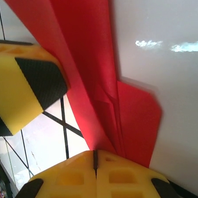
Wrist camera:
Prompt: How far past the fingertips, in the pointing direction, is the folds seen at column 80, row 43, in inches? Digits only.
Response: 0.4

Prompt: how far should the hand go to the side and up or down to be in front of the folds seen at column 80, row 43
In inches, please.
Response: 0.3 to the left, 2.4 up

